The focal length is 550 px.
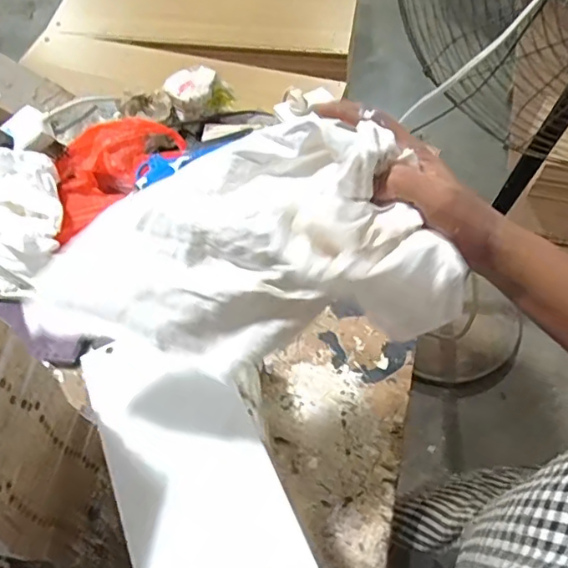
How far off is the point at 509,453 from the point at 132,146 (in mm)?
1075

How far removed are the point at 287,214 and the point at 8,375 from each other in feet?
0.79

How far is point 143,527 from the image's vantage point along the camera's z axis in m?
0.45

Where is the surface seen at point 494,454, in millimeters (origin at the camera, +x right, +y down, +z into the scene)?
(489, 398, 1281)

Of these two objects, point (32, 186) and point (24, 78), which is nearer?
point (32, 186)

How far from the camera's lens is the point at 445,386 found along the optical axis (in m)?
1.34

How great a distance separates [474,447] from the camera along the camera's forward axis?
1290mm

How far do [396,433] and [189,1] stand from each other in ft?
4.36

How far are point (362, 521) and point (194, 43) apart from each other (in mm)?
1331

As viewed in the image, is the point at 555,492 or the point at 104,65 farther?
the point at 104,65

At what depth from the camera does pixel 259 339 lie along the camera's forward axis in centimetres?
39.9

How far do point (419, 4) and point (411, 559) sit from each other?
0.65 metres

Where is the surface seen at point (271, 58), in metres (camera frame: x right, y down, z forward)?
(-0.032, -0.589, 1.434)

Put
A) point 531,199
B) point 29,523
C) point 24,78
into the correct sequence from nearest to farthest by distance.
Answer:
1. point 29,523
2. point 24,78
3. point 531,199

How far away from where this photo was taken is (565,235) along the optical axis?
145.1 centimetres

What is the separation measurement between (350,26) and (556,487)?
145.6 cm

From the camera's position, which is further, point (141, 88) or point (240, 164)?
point (141, 88)

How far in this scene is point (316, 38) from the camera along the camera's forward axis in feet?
4.82

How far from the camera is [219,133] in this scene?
0.74 metres

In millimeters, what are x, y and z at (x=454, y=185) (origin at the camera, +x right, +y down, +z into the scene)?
(115, -67, 370)

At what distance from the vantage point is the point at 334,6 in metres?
1.57

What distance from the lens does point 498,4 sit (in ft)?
2.08

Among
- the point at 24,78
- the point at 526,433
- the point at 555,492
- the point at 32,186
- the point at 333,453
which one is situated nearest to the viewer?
the point at 555,492
